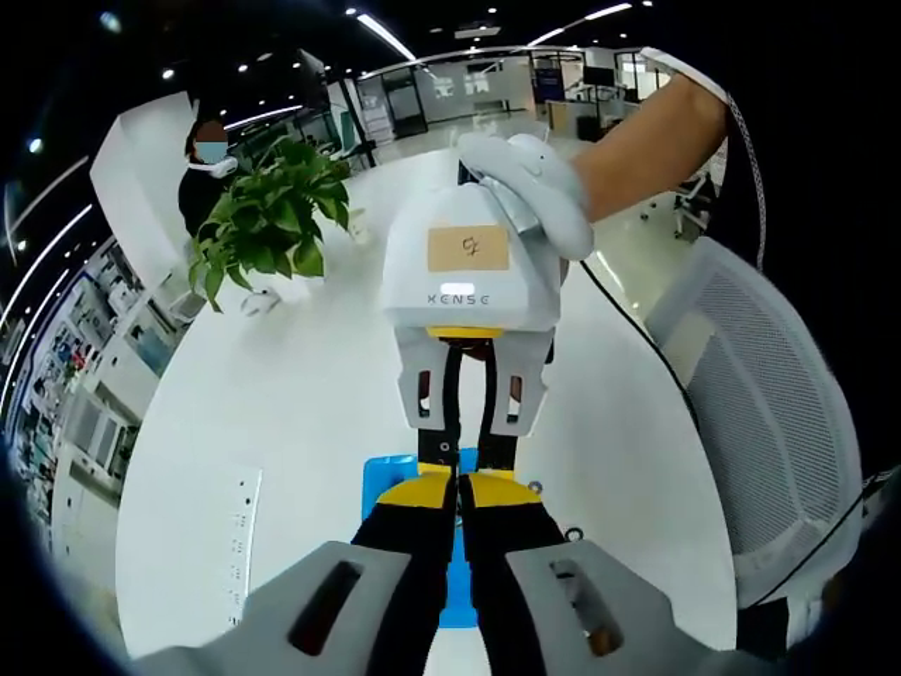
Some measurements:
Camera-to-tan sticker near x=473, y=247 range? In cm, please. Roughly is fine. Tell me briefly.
The depth of the tan sticker near x=473, y=247 is 9 centimeters.
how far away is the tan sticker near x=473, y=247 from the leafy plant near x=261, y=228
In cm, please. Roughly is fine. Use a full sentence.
The real-world distance between the leafy plant near x=261, y=228 and the tan sticker near x=473, y=247 is approximately 48 centimeters.
